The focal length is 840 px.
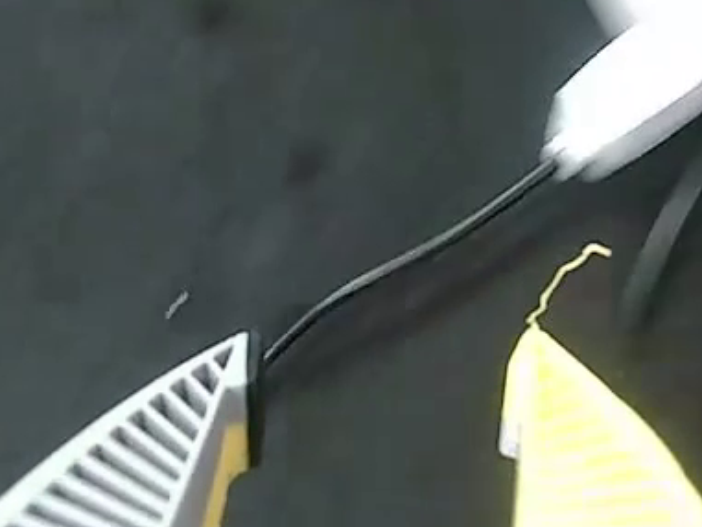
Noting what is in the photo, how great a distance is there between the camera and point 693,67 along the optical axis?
19.3 cm

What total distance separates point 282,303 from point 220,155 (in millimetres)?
45

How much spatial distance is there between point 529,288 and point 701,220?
0.04 m

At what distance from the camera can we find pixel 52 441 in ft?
0.67

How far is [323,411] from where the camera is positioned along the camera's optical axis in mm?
200

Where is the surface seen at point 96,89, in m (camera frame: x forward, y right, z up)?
(0.233, -0.073, 0.050)

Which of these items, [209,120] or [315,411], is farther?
[209,120]

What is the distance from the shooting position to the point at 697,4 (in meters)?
0.19

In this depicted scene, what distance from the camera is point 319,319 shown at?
207 mm

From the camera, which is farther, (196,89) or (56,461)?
(196,89)

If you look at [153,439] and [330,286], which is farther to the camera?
[330,286]

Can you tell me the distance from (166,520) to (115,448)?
0.52 inches

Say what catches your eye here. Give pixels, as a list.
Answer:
- cable (408, 262)

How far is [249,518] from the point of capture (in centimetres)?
19.4

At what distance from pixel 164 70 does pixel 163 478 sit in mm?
163

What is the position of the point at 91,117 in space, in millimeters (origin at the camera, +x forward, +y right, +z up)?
(231, -73, 41)

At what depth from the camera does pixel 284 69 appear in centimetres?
23.0

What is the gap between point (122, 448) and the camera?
0.322 feet
